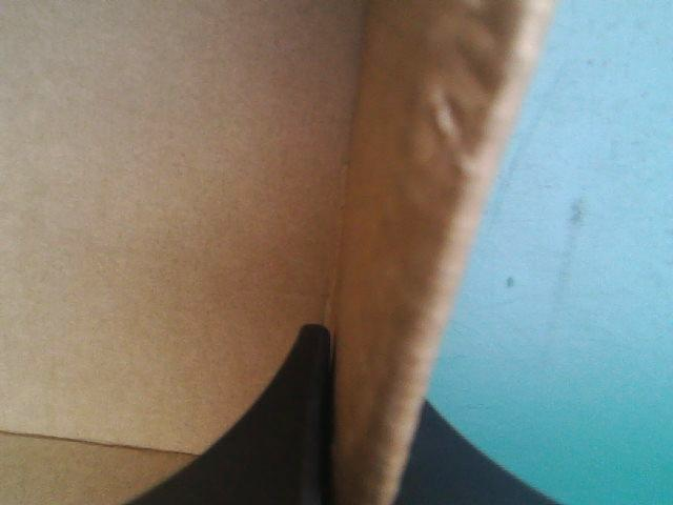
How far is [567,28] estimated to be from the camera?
0.658ft

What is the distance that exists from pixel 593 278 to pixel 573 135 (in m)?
0.058

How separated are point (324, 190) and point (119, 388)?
0.387 ft

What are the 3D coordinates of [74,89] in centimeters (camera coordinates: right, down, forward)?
(-10.1, -5.3, 20.3)

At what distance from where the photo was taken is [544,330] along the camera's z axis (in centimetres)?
21.4

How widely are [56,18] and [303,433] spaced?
194mm

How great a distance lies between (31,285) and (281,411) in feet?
0.567

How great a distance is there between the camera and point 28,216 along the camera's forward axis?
20.9 cm

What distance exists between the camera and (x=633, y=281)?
212mm

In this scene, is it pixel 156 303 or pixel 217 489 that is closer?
pixel 217 489

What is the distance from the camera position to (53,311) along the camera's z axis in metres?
0.213

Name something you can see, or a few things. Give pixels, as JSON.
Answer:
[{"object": "wall", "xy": [421, 210]}]

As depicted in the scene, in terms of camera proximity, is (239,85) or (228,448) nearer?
(228,448)

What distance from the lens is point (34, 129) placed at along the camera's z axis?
205 millimetres

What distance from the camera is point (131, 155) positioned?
0.206m

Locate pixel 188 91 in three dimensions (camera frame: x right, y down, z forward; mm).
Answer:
(-57, -53, 203)

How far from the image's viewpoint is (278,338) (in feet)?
0.699
